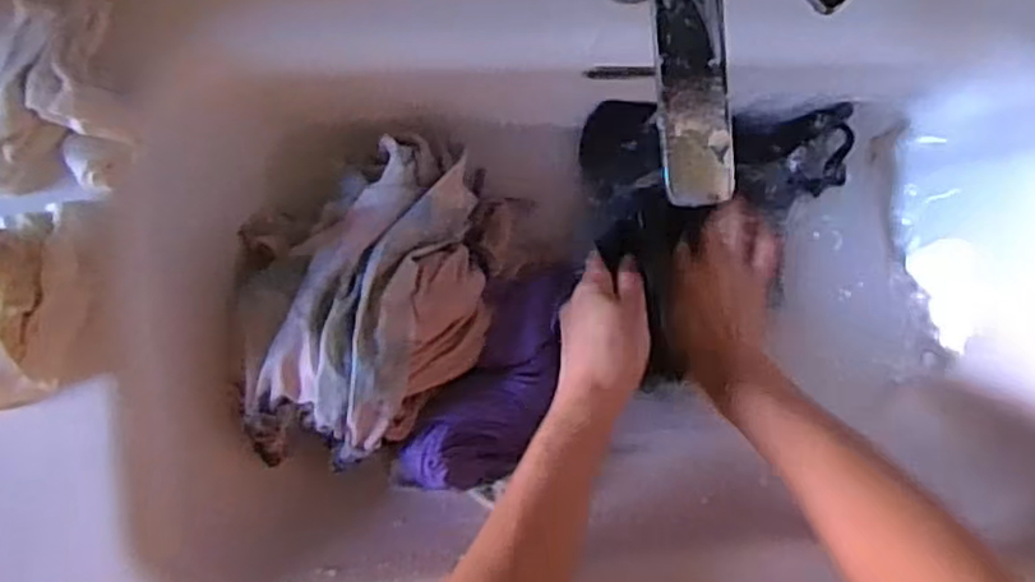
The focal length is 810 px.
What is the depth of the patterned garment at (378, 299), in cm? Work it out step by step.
Edge pixels: (380, 136), (380, 449)
True size ≈ 20.6 cm
Size in pixels = 449 − 136 = 313 px
Depth = focal length × true size / size in pixels = 810 × 20.6 / 313 = 53.3 cm
